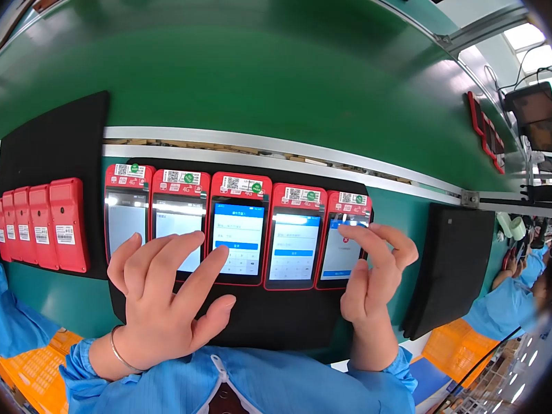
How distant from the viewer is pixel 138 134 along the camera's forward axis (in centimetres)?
21.0

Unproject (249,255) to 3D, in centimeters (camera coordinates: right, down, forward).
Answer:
(-2.8, 5.1, 21.7)

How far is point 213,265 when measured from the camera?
161 millimetres

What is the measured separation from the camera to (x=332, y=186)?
0.244 metres

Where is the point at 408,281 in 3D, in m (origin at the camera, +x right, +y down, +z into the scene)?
(0.241, 0.135, 0.311)

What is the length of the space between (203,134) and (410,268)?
0.389m

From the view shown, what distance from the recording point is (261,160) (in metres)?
0.238

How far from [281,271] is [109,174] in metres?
0.220

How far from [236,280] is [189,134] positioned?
177 mm

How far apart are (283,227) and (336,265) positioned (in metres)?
0.083

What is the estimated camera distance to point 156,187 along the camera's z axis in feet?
0.621

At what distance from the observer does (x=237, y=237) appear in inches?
8.36

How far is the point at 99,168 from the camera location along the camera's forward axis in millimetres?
193

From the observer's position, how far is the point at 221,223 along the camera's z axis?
208 millimetres

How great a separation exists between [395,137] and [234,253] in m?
0.544

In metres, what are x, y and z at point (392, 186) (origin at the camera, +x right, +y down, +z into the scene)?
(0.176, -0.031, 0.284)

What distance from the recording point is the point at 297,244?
0.224m
